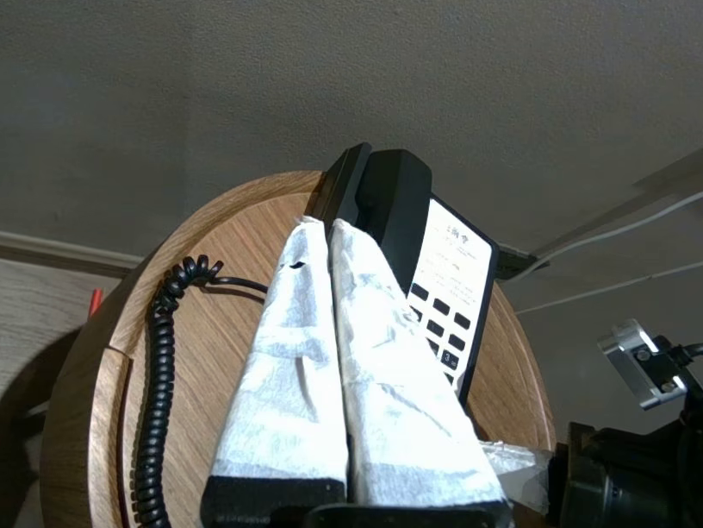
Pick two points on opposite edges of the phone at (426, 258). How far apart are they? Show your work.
Physical size ~ 16.6 cm
Edges: (342, 154), (483, 329)
Apparent size = sqrt((483 - 342)**2 + (329 - 154)**2) = 225 px
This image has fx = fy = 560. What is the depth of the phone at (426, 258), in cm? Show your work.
Distance from the camera = focal length * physical size / apparent size = 560 * 16.6 / 225 = 41.3 cm
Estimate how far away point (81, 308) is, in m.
0.92
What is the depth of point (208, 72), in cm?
47.9
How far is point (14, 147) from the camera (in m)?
0.58
